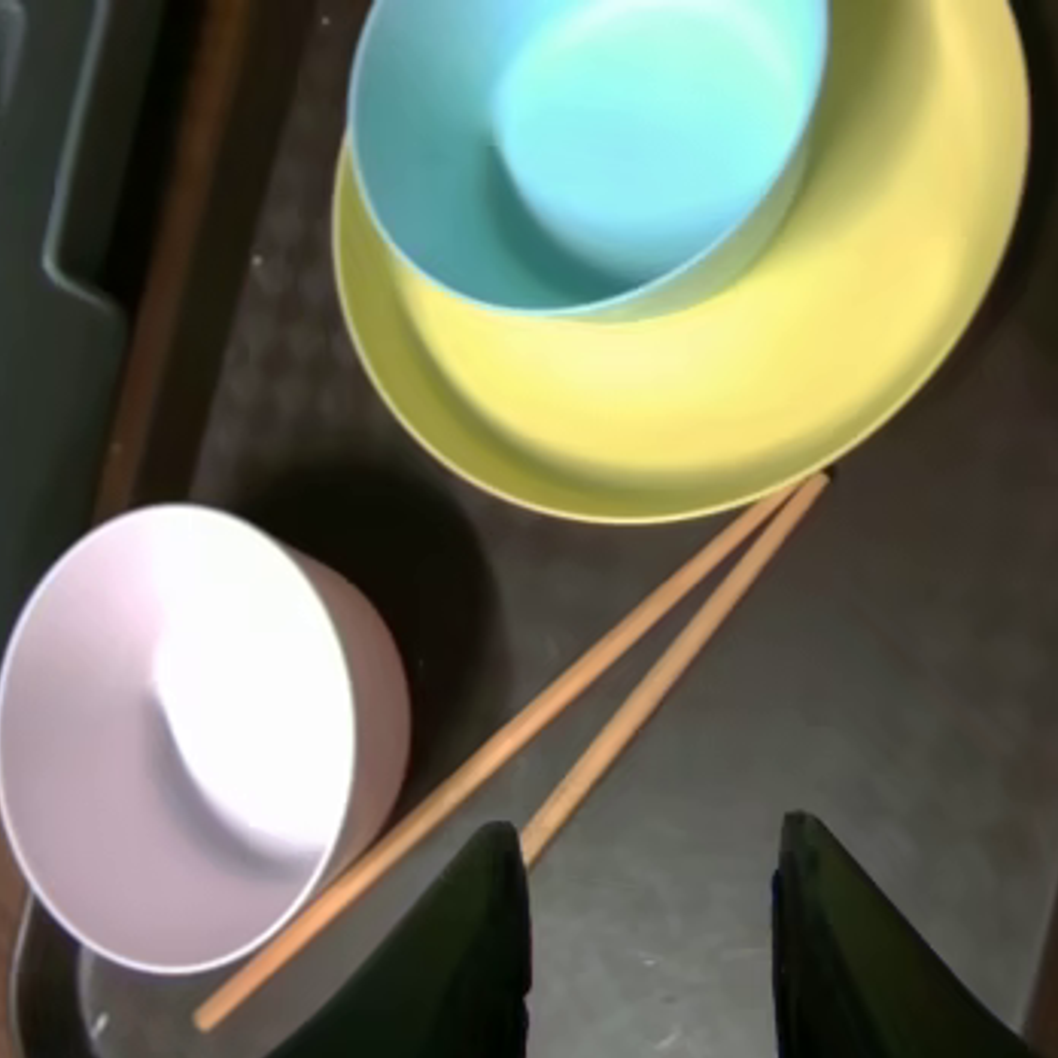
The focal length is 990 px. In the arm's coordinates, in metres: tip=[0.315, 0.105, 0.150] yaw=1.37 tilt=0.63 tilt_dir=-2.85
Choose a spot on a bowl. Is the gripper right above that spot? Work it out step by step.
Bowl: at (582, 126)
Where the gripper would land: (840, 759)
Gap right in the picture: about -0.067 m
Gap up in the picture: about 0.173 m
Picture right, in the arm's axes = (cos(yaw), sin(yaw)) = (cos(1.37), sin(1.37)) = (0.199, 0.980)
Picture up, in the arm's axes = (-sin(yaw), cos(yaw)) = (-0.980, 0.199)
Move = gap right * picture right + gap up * picture up = -0.067 * (0.199, 0.980) + 0.173 * (-0.980, 0.199) = (-0.183, -0.031) m
Target = tip + move = (0.315, 0.105) + (-0.183, -0.031) = (0.132, 0.074) m
Length of the move = sqrt((-0.183)^2 + (-0.031)^2) = 0.186 m
Lined up (within 0.02 m)? 0.186 >= 0.02, so no
